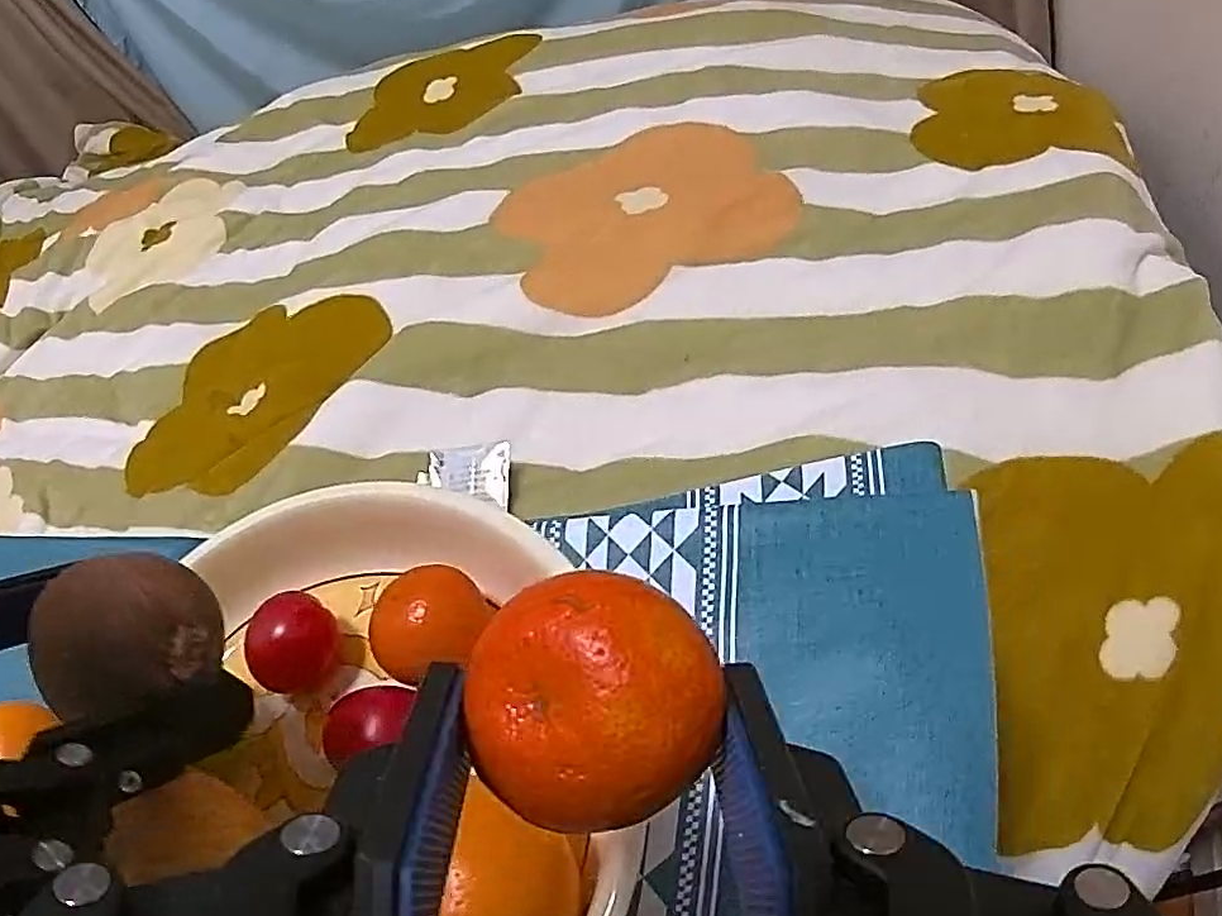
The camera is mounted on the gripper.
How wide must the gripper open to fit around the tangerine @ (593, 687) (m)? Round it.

About 0.04 m, judging by the image.

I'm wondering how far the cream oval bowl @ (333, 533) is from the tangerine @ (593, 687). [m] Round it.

Around 0.18 m.

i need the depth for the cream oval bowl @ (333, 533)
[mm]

Around 251 mm.

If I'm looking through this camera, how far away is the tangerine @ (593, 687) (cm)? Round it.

About 10 cm.

